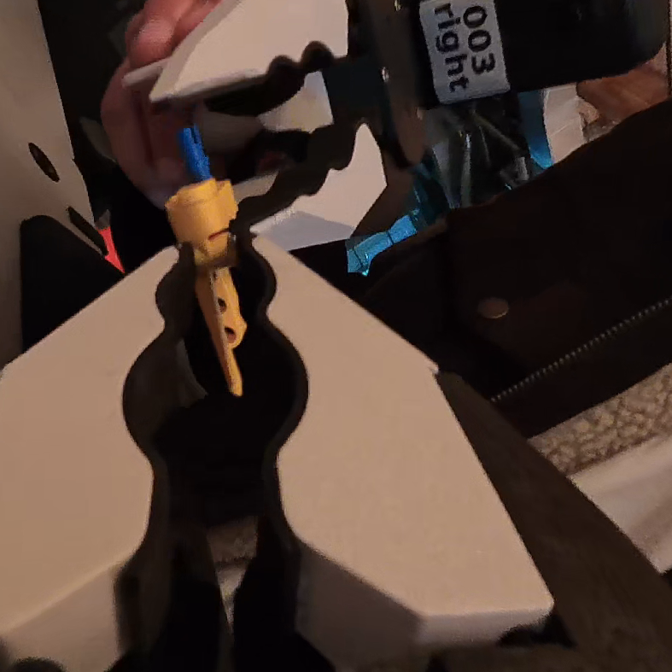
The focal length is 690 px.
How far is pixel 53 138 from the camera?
562 millimetres

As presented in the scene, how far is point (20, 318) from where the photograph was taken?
1.065 feet

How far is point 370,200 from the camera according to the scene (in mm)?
224

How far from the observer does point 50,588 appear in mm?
64

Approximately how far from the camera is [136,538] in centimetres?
7.0

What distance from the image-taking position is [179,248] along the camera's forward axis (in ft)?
0.401

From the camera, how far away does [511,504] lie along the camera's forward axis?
0.267ft

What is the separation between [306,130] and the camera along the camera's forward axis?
23.7 cm
